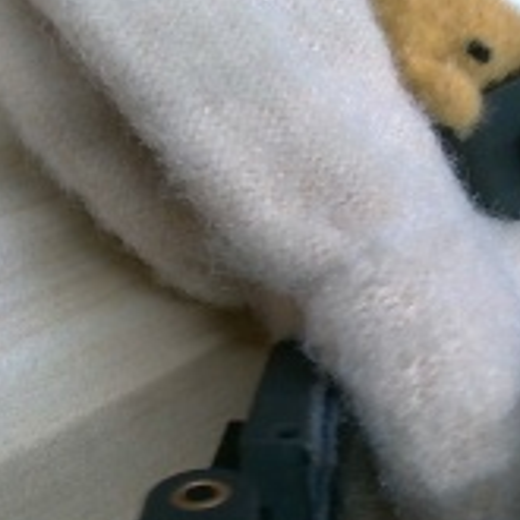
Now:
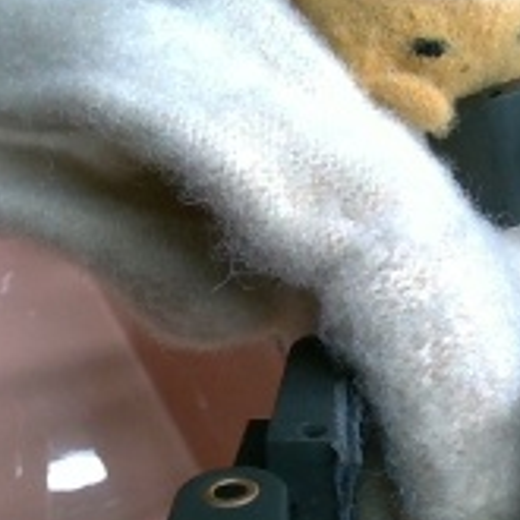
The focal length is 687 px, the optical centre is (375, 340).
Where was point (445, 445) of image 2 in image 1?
moved
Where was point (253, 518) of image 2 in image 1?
on the gripper
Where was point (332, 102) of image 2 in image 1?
moved
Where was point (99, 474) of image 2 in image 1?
out of view
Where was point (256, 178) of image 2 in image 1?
moved
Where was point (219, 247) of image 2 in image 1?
moved
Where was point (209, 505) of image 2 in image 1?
on the gripper
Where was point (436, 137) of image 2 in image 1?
moved
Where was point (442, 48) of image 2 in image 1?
moved
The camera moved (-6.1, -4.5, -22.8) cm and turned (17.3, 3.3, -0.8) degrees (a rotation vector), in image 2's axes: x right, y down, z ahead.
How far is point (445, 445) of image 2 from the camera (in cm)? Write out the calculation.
Same point in image 1: it moved, so can't triangulate
Depth: about 8.4 cm
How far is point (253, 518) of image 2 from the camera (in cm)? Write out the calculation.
Same point in image 1: it moves with the camera, so can't triangulate
Depth: about 6.4 cm
